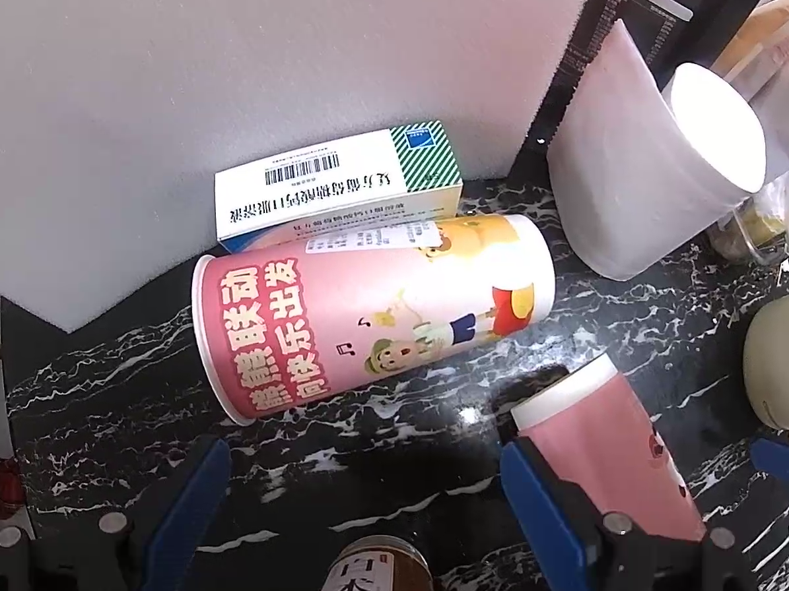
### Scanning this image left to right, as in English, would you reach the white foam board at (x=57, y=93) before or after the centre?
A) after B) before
B)

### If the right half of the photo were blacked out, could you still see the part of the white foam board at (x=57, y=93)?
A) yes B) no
A)

